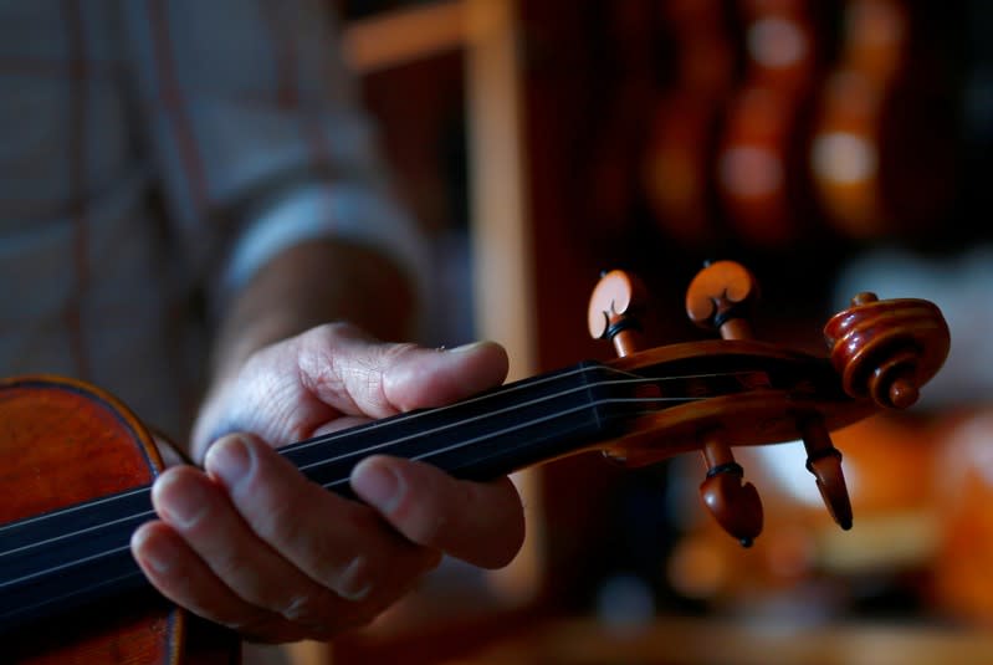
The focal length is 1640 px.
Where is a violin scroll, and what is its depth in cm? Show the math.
Pixel: (761, 385)
Edge pixels: (619, 400), (935, 373)
Size in the image = √((935 − 619)² + (400 − 373)²) = 317 px
True size ≈ 9.7 cm
Distance from the camera = focal length × true size ÷ size in the image = 1640 × 9.7 ÷ 317 = 50.2 cm
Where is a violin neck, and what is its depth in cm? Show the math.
Pixel: (475, 429)
Edge pixels: (288, 459), (619, 404)
Size in the image = √((619 − 288)² + (459 − 404)²) = 336 px
True size ≈ 10.1 cm
Distance from the camera = focal length × true size ÷ size in the image = 1640 × 10.1 ÷ 336 = 49.3 cm
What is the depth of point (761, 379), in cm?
51.1
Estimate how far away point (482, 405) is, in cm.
50.0
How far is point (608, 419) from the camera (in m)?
0.490
